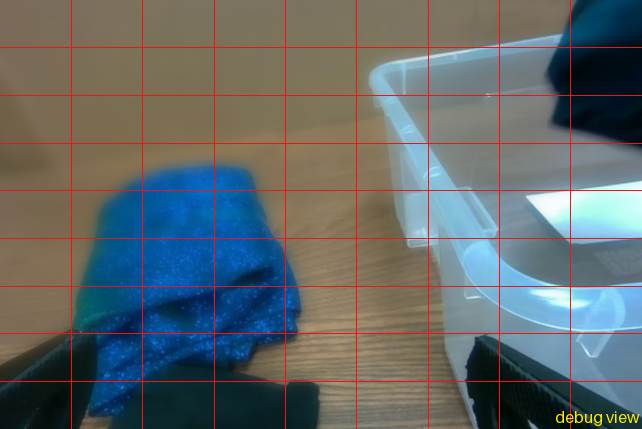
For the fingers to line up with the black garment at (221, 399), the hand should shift 34 mm left.
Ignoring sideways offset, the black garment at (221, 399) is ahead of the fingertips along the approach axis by 82 mm.
